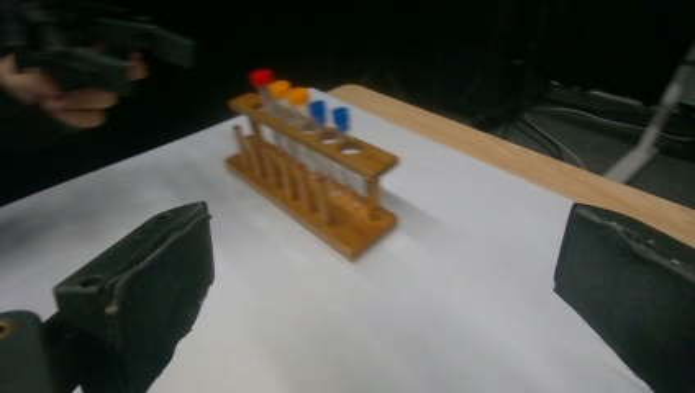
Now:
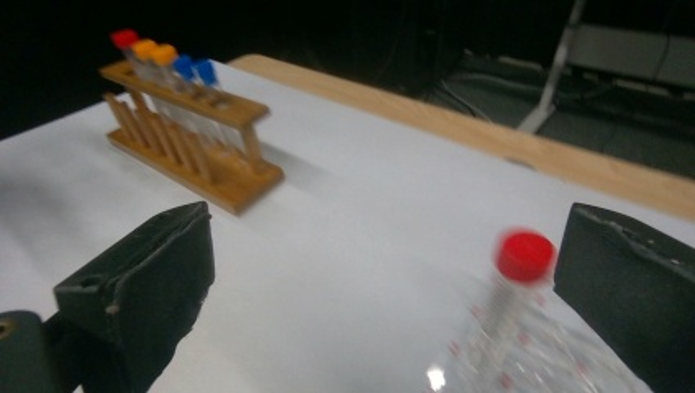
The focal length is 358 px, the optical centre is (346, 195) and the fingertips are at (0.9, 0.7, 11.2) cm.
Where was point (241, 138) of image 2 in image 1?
[364, 184]
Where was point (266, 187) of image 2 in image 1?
[380, 234]
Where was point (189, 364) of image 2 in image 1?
out of view
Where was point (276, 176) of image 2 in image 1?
[389, 222]
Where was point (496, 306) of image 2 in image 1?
out of view
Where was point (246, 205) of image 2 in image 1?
[362, 251]
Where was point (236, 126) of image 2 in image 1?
[362, 173]
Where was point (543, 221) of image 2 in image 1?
out of view
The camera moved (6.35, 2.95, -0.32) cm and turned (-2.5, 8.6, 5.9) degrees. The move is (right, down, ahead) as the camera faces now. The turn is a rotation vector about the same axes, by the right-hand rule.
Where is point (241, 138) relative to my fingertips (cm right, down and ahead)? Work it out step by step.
In image 1: (364, 184)
Lens distortion: small
Without the rotation = (364, 184) rotated by (2.5, -8.6, -5.9) degrees = (308, 169)
Parallax in x = 308 - 241 = 67 px
Pixels from centre = 308 - 346 = -38 px
Depth = (focal length * move right - pixels from centre * move ahead) / parallax = (358 * 6.35 - (-38) * (-0.32)) / 67 = (2273.3 - 12.16) / 67 = 2261.14 / 67 = 33.7 cm
Right of the camera = (x - centre x) * depth / focal length = (241 - 346) * 33.7 / 358 = -9.9 cm
Down from the camera = (y - centre y) * depth / focal length = (138 - 195) * 33.7 / 358 = -5.4 cm
From the fingertips = (right, down, depth) - fingertips = (-9.9, -5.4, 33.7) - (0.9, 0.7, 11.2) = (-10.8, -6.1, 22.5) cm
Would closing now pinch that exact spot? no
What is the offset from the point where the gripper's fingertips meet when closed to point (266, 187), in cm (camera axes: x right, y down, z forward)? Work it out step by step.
In image 1: (380, 234)
Lens distortion: small
Without the rotation = (380, 234) rotated by (2.5, -8.6, -5.9) degrees = (329, 217)
Parallax in x = 329 - 266 = 63 px
Pixels from centre = 329 - 346 = -17 px
Depth = (focal length * move right - pixels from centre * move ahead) / parallax = (358 * 6.35 - (-17) * (-0.32)) / 63 = (2273.3 - 5.44) / 63 = 2267.86 / 63 = 36.0 cm
Right of the camera = (x - centre x) * depth / focal length = (266 - 346) * 36.0 / 358 = -8.0 cm
Down from the camera = (y - centre y) * depth / focal length = (187 - 195) * 36.0 / 358 = -0.8 cm
From the fingertips = (right, down, depth) - fingertips = (-8.0, -0.8, 36.0) - (0.9, 0.7, 11.2) = (-8.9, -1.5, 24.8) cm
Would closing now pinch that exact spot? no
